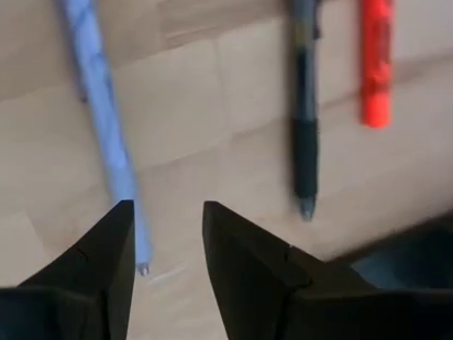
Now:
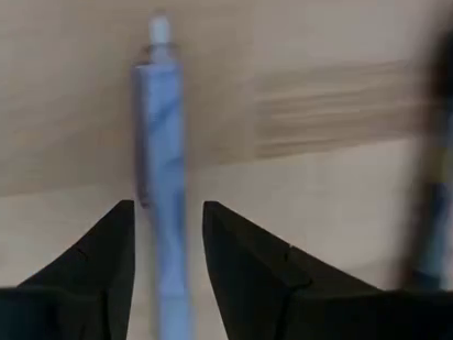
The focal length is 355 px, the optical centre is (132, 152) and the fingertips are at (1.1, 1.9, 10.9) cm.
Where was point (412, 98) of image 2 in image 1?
out of view
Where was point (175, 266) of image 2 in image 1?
[115, 146]
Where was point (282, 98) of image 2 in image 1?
out of view
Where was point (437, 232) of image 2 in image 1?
[306, 87]
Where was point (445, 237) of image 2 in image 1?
[315, 89]
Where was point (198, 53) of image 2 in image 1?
out of view
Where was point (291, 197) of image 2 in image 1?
[197, 79]
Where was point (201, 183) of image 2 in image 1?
[125, 76]
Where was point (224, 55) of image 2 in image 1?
out of view
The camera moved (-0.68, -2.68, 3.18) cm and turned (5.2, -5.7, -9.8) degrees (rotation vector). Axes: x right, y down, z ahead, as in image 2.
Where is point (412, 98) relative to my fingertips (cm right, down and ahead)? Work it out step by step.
Match in image 1: out of view, so can't triangulate
Depth by eye ~ 11.1 cm
Right of the camera = (x - centre x) * depth / focal length = (412 - 132) * 11.1 / 355 = 8.8 cm
Down from the camera = (y - centre y) * depth / focal length = (98 - 152) * 11.1 / 355 = -1.7 cm
From the fingertips = (right, down, depth) - fingertips = (8.8, -1.7, 11.1) - (1.1, 1.9, 10.9) = (7.7, -3.6, 0.2) cm
Would closing now pinch that exact spot? no
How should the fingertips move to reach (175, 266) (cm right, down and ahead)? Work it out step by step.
Match in image 1: (115, 146)
Lens distortion: small
Without the rotation = (115, 146) rotated by (-5.2, 5.7, 9.8) degrees = (149, 178)
Disparity in y = 178 - 266 = -88 px
Pixels from centre = 178 - 152 = 26 px
Depth = (focal length * move down - pixels from centre * move ahead) / disparity = (355 * (-2.68) - 26 * 3.18) / (-88) = (-951.4 - 82.68) / (-88) = -1034.08 / (-88) = 11.8 cm
Right of the camera = (x - centre x) * depth / focal length = (175 - 132) * 11.8 / 355 = 1.4 cm
Down from the camera = (y - centre y) * depth / focal length = (266 - 152) * 11.8 / 355 = 3.8 cm
From the fingertips = (right, down, depth) - fingertips = (1.4, 3.8, 11.8) - (1.1, 1.9, 10.9) = (0.3, 1.9, 0.9) cm
Would closing now pinch that exact spot? no
